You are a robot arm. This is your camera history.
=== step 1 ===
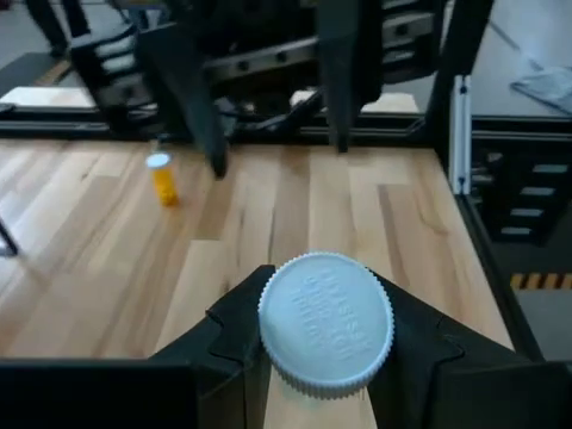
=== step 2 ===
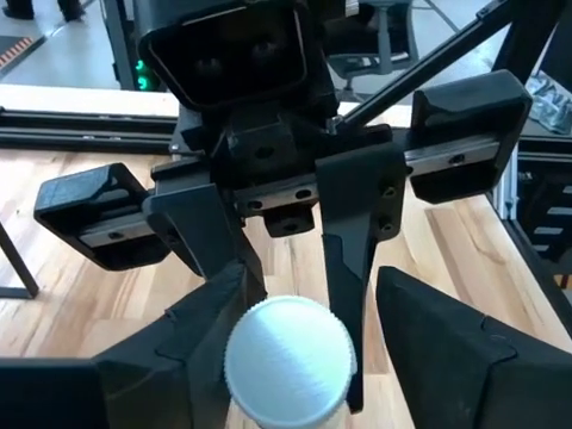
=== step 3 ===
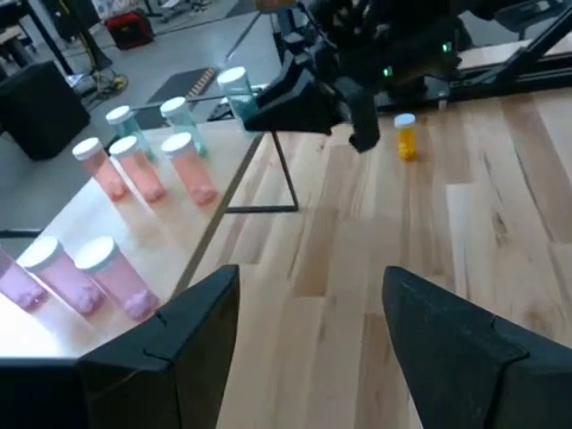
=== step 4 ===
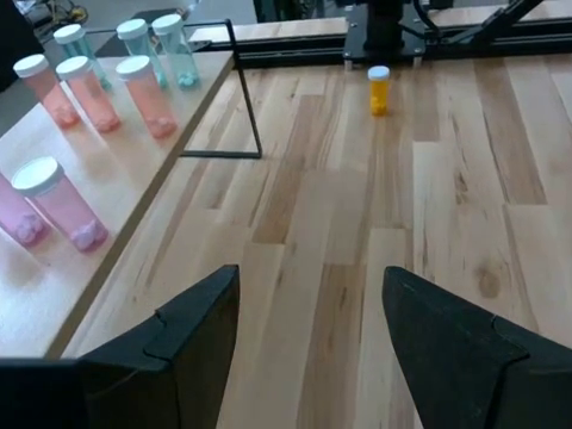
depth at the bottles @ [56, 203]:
21.7 cm
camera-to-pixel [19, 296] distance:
22.9 cm
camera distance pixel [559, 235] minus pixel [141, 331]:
29.9 cm
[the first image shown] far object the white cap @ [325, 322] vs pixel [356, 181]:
pixel [356, 181]
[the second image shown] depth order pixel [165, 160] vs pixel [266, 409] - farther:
pixel [165, 160]
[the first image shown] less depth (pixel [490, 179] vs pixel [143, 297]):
pixel [143, 297]
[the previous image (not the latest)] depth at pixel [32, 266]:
24.4 cm
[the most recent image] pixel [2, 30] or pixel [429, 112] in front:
pixel [429, 112]
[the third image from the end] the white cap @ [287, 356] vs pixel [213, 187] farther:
pixel [213, 187]
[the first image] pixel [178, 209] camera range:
47.7 cm
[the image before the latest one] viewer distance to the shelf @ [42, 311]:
29.2 cm
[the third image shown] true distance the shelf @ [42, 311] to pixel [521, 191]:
49.7 cm
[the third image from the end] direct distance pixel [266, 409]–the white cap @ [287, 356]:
1.1 cm
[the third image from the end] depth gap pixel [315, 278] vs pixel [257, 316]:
31.2 cm
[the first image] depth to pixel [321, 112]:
57.9 cm
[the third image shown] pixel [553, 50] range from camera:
63.1 cm
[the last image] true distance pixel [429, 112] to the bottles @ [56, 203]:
46.2 cm
